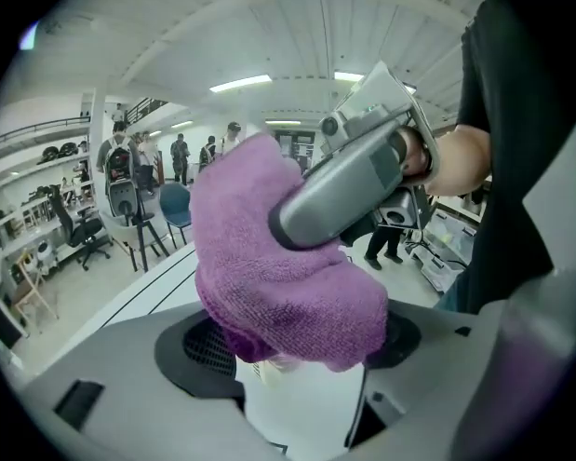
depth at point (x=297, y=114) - 195.5 inches
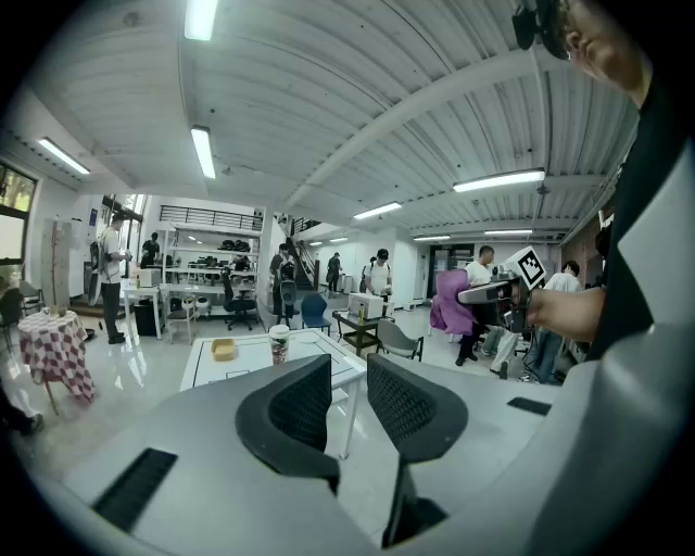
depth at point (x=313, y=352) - 41.1 inches
